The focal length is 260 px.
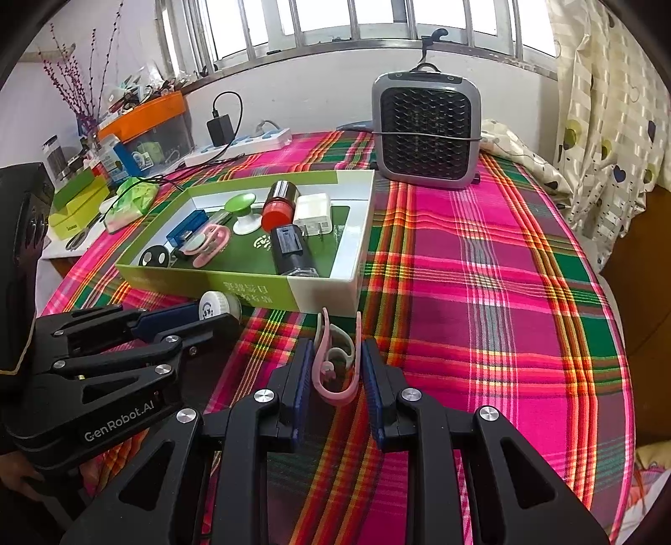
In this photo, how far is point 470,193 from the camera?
256 millimetres

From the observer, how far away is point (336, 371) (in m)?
0.13

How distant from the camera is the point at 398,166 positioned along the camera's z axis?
0.26 meters

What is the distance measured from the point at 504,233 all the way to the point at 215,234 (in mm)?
271

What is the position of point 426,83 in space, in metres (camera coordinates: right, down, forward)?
(0.089, -0.191, 0.182)

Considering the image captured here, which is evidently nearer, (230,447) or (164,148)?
(230,447)

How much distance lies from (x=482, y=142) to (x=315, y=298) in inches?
15.41

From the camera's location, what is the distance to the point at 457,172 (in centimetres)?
23.2

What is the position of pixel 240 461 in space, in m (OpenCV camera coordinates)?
(-0.023, 0.045, 0.050)

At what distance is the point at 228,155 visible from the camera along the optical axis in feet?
1.50

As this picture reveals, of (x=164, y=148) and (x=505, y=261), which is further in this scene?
(x=164, y=148)

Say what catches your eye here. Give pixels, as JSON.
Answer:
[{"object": "pink clip", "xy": [335, 363]}]

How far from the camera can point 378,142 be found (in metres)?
0.25

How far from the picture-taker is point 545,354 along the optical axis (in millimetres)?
119

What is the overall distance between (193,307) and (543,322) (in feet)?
0.79

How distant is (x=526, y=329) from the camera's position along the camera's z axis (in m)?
0.14

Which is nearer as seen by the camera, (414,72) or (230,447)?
(230,447)

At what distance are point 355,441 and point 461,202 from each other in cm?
24.5
